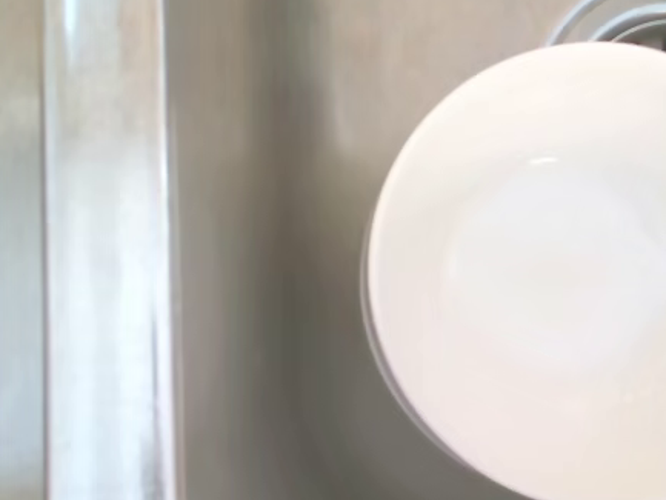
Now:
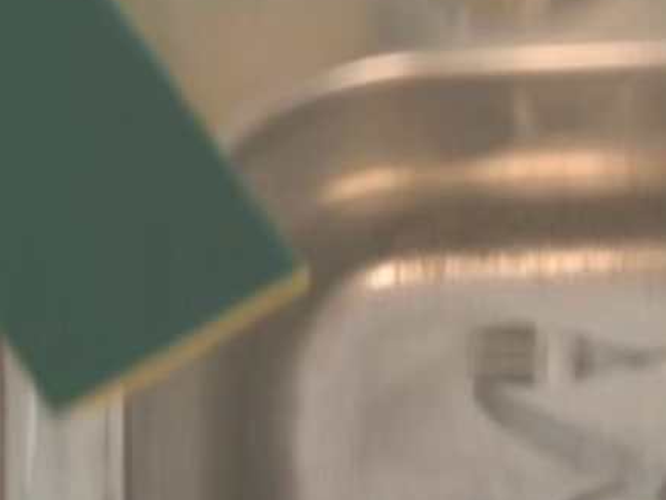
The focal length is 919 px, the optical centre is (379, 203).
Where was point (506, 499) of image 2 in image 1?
out of view
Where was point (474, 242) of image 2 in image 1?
out of view
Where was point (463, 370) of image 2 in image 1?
out of view
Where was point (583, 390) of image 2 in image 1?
out of view
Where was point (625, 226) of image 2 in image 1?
out of view
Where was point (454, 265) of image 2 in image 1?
out of view
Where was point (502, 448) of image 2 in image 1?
out of view
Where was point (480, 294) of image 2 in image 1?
out of view
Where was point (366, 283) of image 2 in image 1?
out of view
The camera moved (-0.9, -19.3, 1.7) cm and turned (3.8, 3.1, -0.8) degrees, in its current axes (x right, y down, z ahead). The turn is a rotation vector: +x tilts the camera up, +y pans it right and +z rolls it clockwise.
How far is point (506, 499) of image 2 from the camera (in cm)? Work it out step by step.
In image 1: out of view, so can't triangulate
Depth ~ 39.9 cm
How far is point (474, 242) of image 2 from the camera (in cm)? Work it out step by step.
In image 1: out of view, so can't triangulate
Depth ~ 41.0 cm
